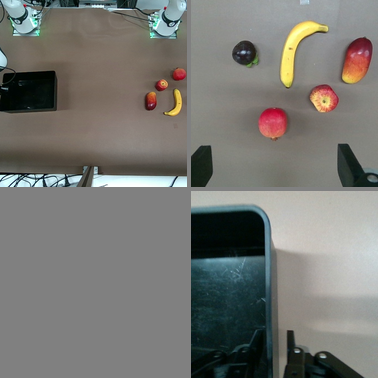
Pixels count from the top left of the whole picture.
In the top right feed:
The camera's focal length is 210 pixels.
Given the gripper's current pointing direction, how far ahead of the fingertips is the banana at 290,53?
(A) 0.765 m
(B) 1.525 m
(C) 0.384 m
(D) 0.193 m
(C) 0.384 m
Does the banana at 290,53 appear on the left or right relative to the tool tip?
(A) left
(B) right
(B) right
